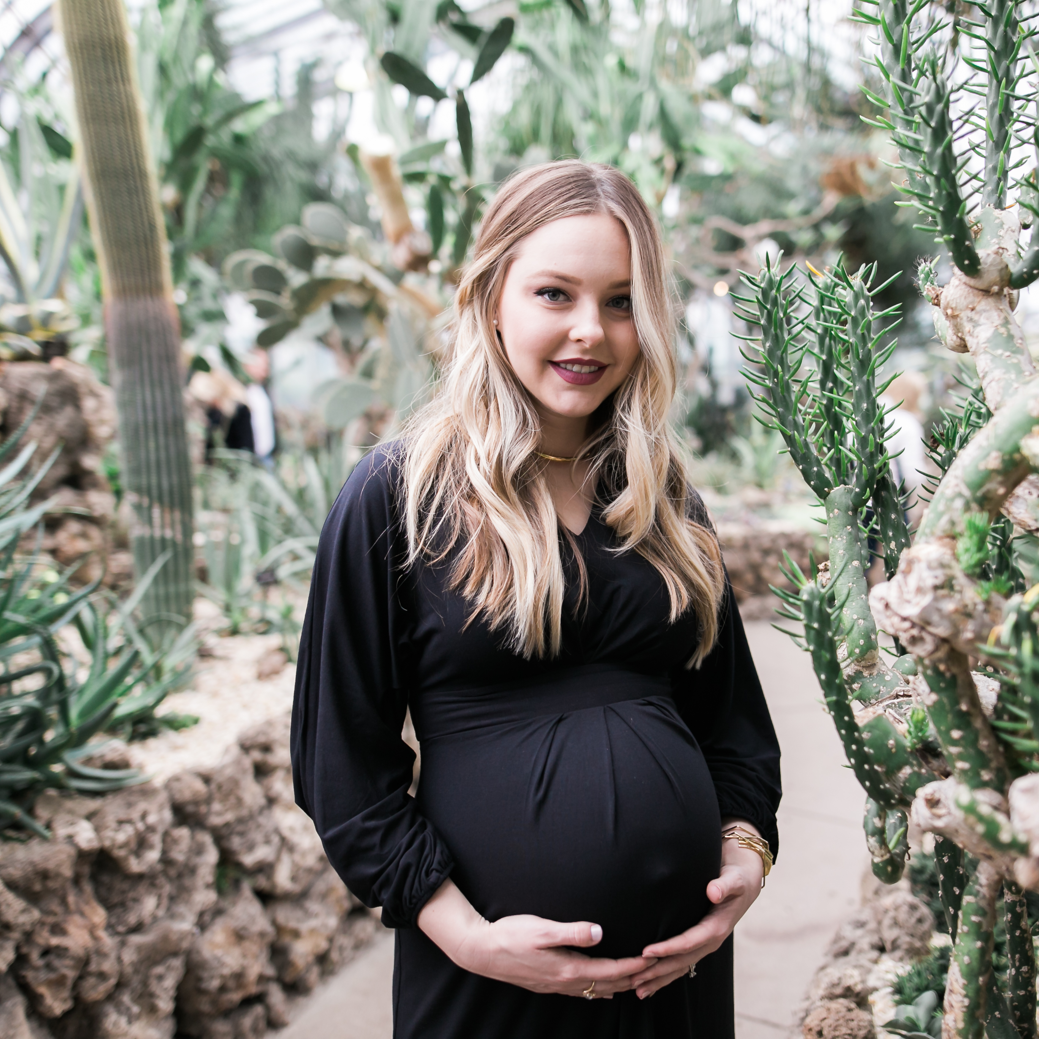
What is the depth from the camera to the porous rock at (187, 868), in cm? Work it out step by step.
Edges: (193, 827), (189, 921)
Actual size across the view ~ 26.7 cm
Size in pixels = sqrt((193 - 189)**2 + (921 - 827)**2) = 94 px
Focal length ~ 860 px
Distance = focal length * actual size / size in pixels = 860 * 26.7 / 94 = 244.3 cm
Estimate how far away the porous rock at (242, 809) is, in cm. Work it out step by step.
Edges: (218, 764), (260, 869)
Actual size across the view ~ 34.9 cm
Size in pixels = sqrt((260 - 218)**2 + (869 - 764)**2) = 113 px
Distance = focal length * actual size / size in pixels = 860 * 34.9 / 113 = 265.6 cm
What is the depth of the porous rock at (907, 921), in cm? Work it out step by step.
Edges: (903, 891), (903, 960)
Actual size across the view ~ 16.1 cm
Size in pixels = 960 - 891 = 69 px
Distance = focal length * actual size / size in pixels = 860 * 16.1 / 69 = 200.7 cm
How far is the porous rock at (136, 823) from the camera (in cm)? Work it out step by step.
Edges: (135, 786), (135, 874)
Actual size across the view ~ 23.2 cm
Size in pixels = 874 - 786 = 88 px
Distance = focal length * actual size / size in pixels = 860 * 23.2 / 88 = 226.7 cm
